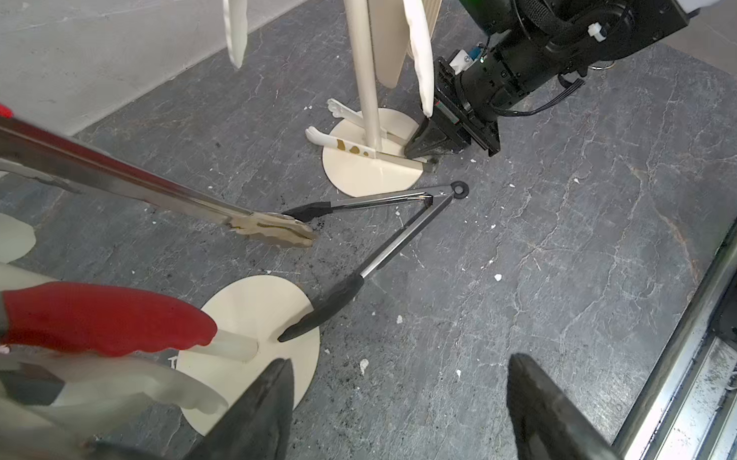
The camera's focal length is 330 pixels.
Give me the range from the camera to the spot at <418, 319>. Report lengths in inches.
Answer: Roughly 13.7 inches from the viewpoint.
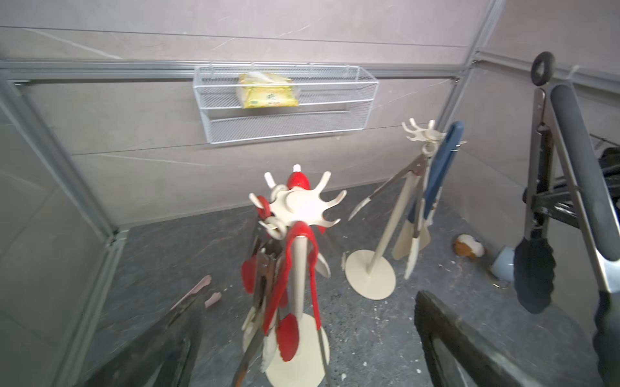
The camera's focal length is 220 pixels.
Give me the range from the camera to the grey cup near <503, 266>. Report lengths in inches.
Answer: Roughly 22.9 inches from the viewpoint.
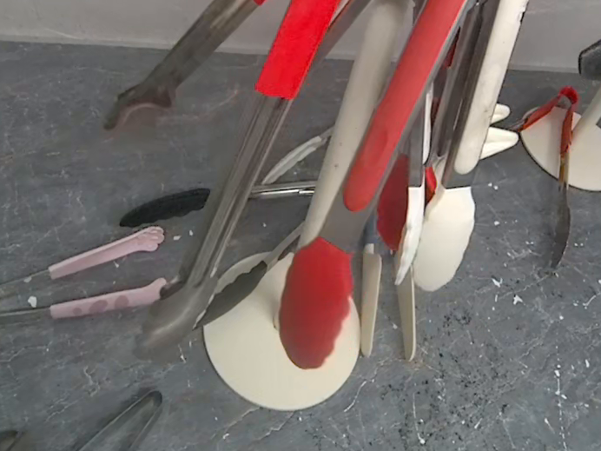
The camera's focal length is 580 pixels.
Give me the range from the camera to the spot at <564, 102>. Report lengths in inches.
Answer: Roughly 31.3 inches from the viewpoint.
